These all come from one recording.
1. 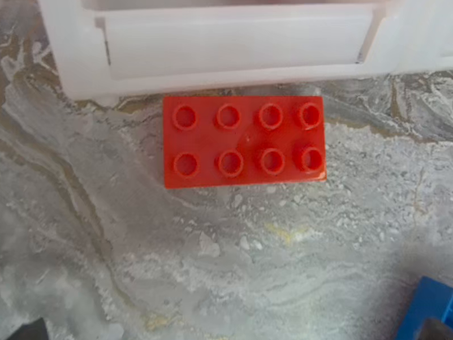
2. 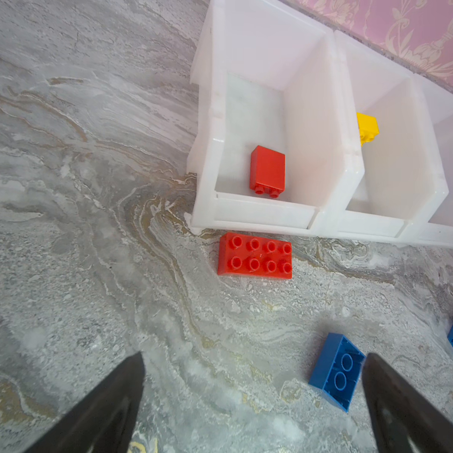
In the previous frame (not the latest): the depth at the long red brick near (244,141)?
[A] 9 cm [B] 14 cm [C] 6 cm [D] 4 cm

[B]

